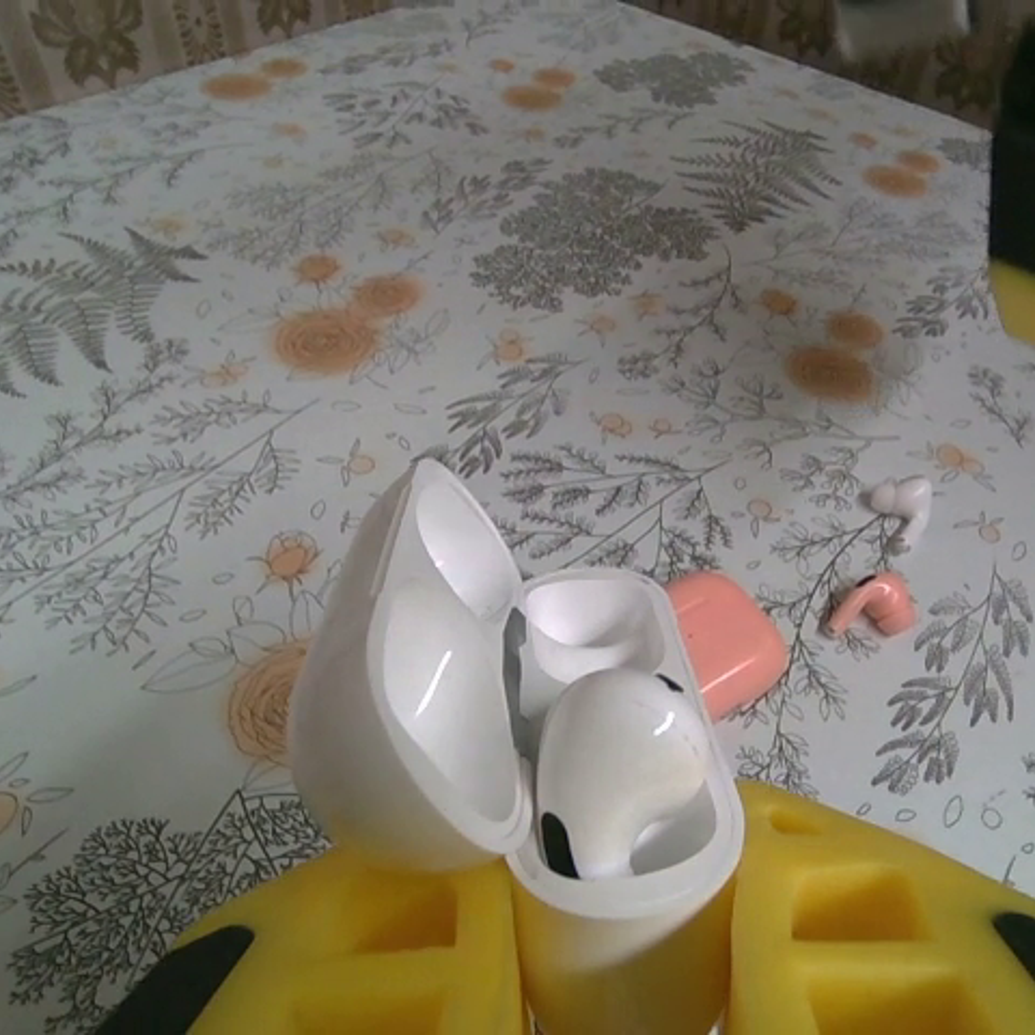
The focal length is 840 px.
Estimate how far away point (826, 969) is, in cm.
5.8
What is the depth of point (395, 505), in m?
0.088
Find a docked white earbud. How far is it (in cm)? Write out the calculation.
Pixel: (626, 742)
Opposite edges: (538, 768), (704, 782)
Apparent size = √((704 − 538)² + (782 − 768)²) = 167 px
Actual size ≈ 1.4 cm
Distance from the camera = focal length × actual size ÷ apparent size = 840 × 1.4 ÷ 167 = 7.0 cm
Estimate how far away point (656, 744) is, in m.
0.071
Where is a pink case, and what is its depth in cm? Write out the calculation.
Pixel: (736, 647)
Opposite edges: (710, 572), (753, 698)
Apparent size = √((753 − 710)² + (698 − 572)²) = 133 px
Actual size ≈ 4.1 cm
Distance from the camera = focal length × actual size ÷ apparent size = 840 × 4.1 ÷ 133 = 25.9 cm
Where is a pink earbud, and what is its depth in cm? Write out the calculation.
Pixel: (880, 598)
Opposite edges: (839, 603), (913, 603)
Apparent size = 913 − 839 = 74 px
Actual size ≈ 2.5 cm
Distance from the camera = focal length × actual size ÷ apparent size = 840 × 2.5 ÷ 74 = 28.4 cm
